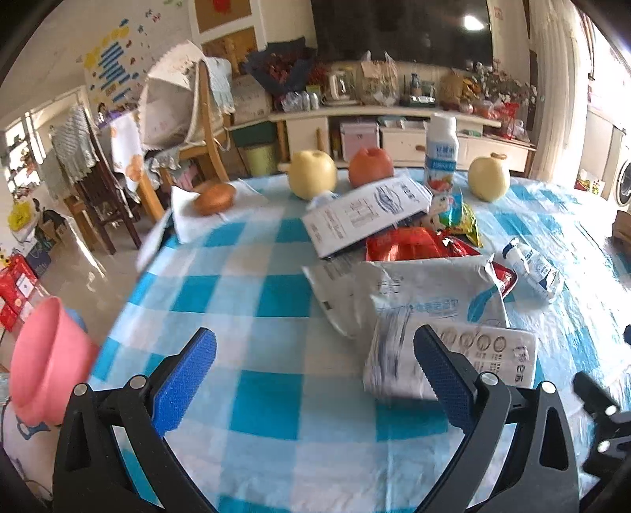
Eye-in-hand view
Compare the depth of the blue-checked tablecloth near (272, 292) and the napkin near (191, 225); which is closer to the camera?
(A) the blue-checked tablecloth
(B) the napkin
(A)
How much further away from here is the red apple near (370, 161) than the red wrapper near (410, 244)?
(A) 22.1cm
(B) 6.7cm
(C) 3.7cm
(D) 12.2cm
(D)
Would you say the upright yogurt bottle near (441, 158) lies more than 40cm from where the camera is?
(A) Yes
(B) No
(B)
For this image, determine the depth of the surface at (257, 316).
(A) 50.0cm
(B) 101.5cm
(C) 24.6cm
(C)
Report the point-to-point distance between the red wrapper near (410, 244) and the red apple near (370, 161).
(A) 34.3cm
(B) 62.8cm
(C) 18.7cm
(C)
